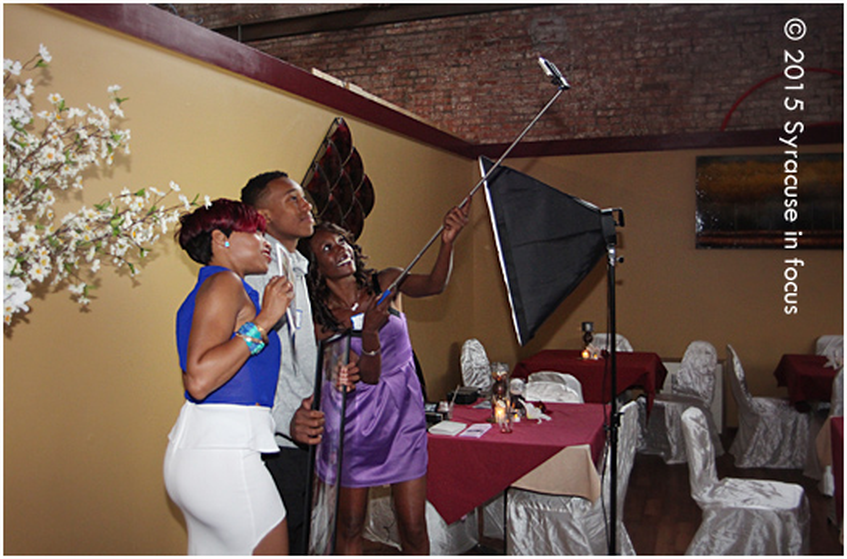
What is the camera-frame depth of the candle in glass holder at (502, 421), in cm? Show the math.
Edges: (502, 407), (504, 433)
Actual size parallel to the image plane ≈ 11.3 cm
Apparent size = √((504 - 502)² + (433 - 407)²) = 26 px
Focal length ≈ 770 px
Distance from the camera = focal length · actual size / apparent size = 770 · 11.3 / 26 = 334.7 cm
